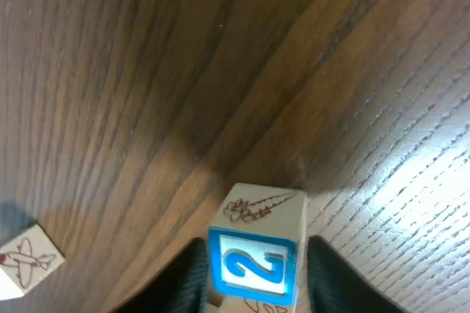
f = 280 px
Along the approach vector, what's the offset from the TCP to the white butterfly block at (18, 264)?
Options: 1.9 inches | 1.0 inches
1.9 inches

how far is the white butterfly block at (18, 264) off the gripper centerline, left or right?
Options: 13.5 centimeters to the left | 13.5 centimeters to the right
13.5 centimeters to the left

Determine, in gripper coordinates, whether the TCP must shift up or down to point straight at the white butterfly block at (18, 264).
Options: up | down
down

